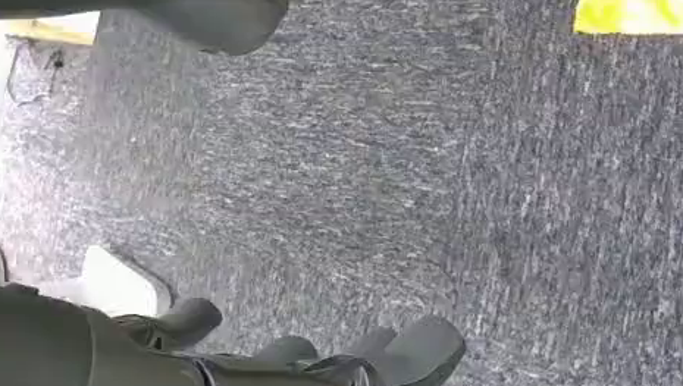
Question: Need depth of the grey carpet floor at (605, 247) from the camera. Round it.
Answer: 0.57m

Question: What's the depth of the point at (90, 169) in this frame? Round it.
Answer: 1.20m

Question: quick check: the point at (285, 141) or the point at (47, 35) closer to cam?
Answer: the point at (285, 141)

Question: how far is it the point at (47, 35) to the grey carpet floor at (605, 247)
Round it.
Answer: 1.18m

Question: Estimate the real-world distance between the point at (90, 169) and the point at (257, 175). Round it.
Answer: 0.49m

Question: the depth at the point at (125, 179)? Round it.
Answer: 1.11m

Question: Using depth, how far is the point at (125, 179) from the point at (642, 222)? Round it.
Answer: 0.85m

